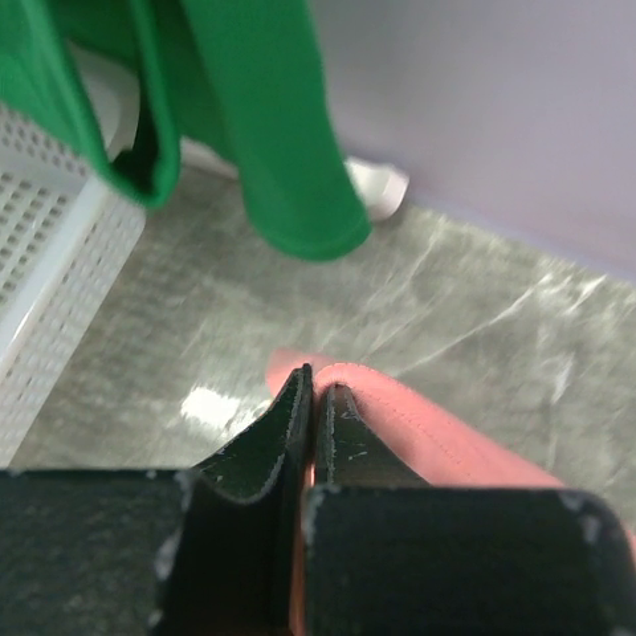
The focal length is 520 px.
### How much does the wrist need to advance for the fingertips to be even with the bare marble seen at (619, 387) (centimetres)? A rough figure will do.
About 8 cm.

### Must the jaws be moved left so they line up with the bare marble seen at (619, 387)?
Nope.

### Going 17 cm along the direction the fingers point: short of the cloth seen at (228, 72) still?
Nope.

